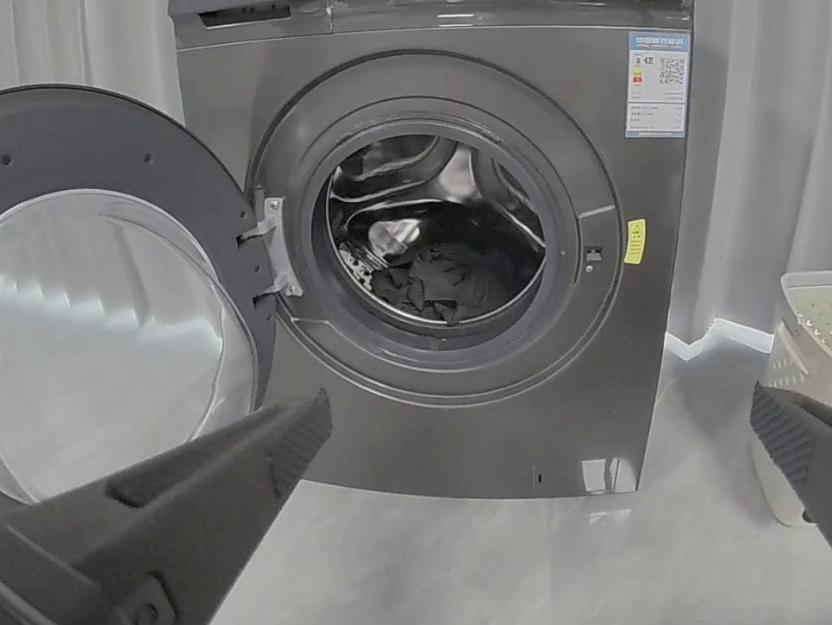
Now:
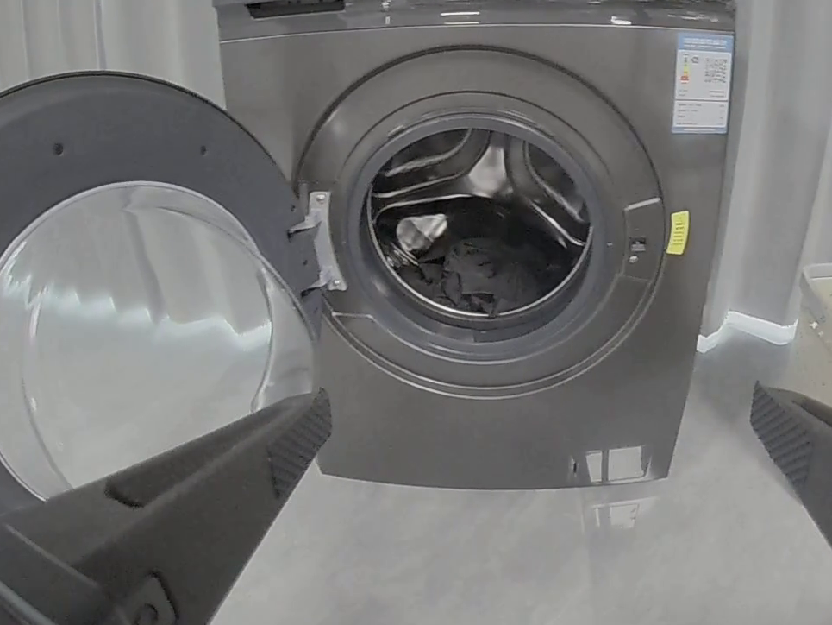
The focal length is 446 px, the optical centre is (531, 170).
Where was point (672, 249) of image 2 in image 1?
[629, 258]
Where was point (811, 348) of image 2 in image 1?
[787, 361]
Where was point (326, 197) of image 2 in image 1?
[279, 203]
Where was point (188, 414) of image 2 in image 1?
[167, 414]
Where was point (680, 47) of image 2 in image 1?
[633, 48]
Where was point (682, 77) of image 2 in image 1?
[635, 78]
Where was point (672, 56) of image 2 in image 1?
[625, 57]
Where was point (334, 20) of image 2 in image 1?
[283, 27]
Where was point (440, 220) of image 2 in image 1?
[413, 225]
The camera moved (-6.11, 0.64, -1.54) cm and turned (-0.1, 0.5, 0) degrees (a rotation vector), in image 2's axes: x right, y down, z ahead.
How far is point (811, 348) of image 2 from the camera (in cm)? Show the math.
Match in image 1: (787, 361)
Lens distortion: too large to triangulate
Estimated depth ≈ 60.4 cm
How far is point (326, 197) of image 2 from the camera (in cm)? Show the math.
Match in image 1: (279, 203)
Lens distortion: too large to triangulate
Estimated depth ≈ 51.5 cm
